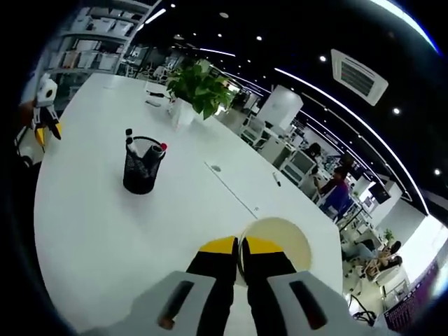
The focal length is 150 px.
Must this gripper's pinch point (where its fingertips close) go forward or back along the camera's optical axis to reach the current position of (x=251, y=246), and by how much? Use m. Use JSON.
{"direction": "back", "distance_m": 0.029}

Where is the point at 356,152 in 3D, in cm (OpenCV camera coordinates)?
(527.5, -83.7, 483.4)

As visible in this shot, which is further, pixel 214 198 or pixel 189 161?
pixel 189 161

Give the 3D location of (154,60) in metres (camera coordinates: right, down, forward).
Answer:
(-3.360, -4.641, 4.170)

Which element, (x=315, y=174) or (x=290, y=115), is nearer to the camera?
(x=315, y=174)

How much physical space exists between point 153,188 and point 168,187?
0.135ft

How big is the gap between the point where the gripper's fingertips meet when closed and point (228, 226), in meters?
0.244

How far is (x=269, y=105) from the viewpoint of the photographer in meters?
4.972

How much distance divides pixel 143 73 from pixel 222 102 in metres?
6.169

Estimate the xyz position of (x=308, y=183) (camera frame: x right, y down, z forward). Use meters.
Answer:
(1.391, 0.236, 2.573)

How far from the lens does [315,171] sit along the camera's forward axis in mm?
2515

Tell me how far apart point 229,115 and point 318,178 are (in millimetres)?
4170

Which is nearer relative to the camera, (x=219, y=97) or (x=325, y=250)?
(x=325, y=250)

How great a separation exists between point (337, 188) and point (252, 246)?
2290 mm

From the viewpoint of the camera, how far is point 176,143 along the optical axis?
21.51 inches

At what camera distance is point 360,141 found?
436.4cm

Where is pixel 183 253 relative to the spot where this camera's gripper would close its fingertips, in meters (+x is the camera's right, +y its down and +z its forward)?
(-0.108, 0.097, 0.102)

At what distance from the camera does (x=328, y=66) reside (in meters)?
2.001

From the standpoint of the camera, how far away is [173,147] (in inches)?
20.10

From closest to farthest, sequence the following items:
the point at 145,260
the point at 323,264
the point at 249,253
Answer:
the point at 249,253 < the point at 145,260 < the point at 323,264

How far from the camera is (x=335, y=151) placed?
5.160 metres

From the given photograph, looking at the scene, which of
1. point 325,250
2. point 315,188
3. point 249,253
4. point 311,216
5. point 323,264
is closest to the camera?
point 249,253

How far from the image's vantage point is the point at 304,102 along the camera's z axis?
5152 mm

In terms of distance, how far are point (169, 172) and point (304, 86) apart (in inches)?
213.96

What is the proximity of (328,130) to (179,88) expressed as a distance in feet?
20.634

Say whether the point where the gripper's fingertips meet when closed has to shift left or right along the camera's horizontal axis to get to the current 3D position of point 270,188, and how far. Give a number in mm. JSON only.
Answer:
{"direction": "right", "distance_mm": 155}

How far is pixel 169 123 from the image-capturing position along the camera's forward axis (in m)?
0.660
